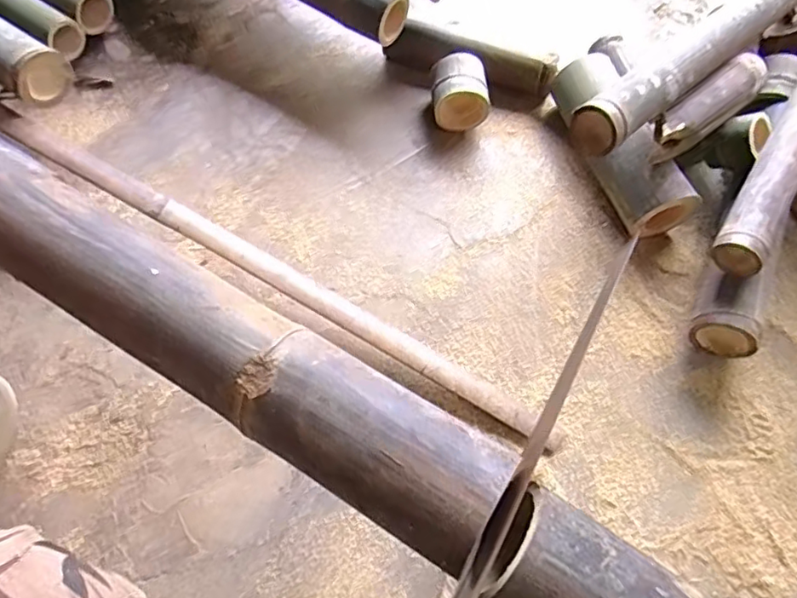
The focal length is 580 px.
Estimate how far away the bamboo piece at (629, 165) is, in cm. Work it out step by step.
Edge pixels: (564, 66), (672, 229)
Real size ≈ 24.7 cm
Size in pixels = √((672 - 564)² + (229 - 66)²) = 196 px
Distance = focal length × real size / size in pixels = 580 × 24.7 / 196 = 73.1 cm
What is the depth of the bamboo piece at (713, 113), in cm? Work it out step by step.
Edge pixels: (648, 160), (767, 66)
Real size ≈ 17.5 cm
Size in pixels = √((767 - 648)² + (160 - 66)²) = 152 px
Distance = focal length × real size / size in pixels = 580 × 17.5 / 152 = 66.8 cm
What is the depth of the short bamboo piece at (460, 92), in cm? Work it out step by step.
Edge pixels: (460, 52), (460, 132)
Real size ≈ 10.7 cm
Size in pixels = 132 - 52 = 80 px
Distance = focal length × real size / size in pixels = 580 × 10.7 / 80 = 77.6 cm
